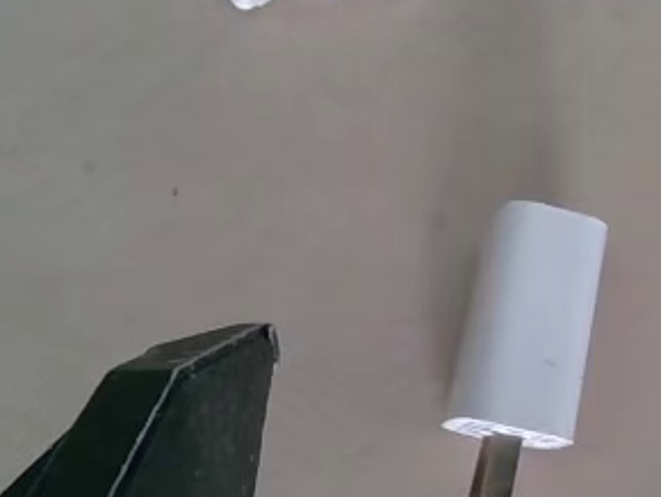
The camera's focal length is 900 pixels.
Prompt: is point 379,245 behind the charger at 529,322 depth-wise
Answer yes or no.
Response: yes

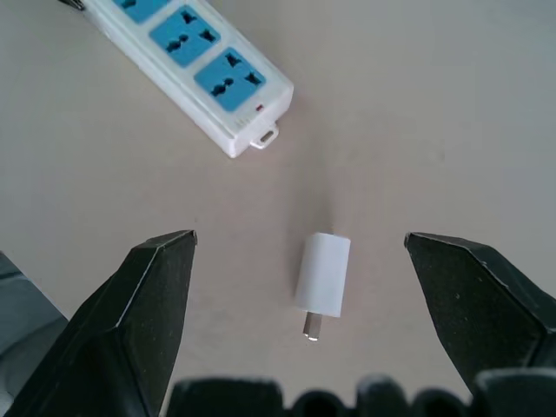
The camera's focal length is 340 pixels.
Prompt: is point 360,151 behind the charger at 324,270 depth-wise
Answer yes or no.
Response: yes

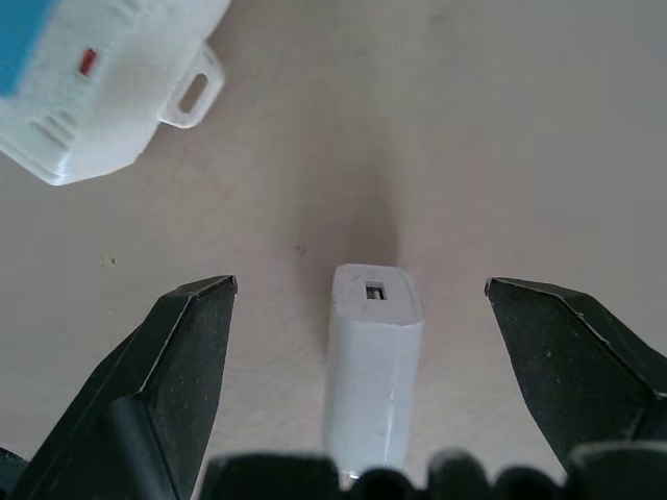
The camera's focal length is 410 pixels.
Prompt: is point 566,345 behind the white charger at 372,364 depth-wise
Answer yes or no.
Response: no

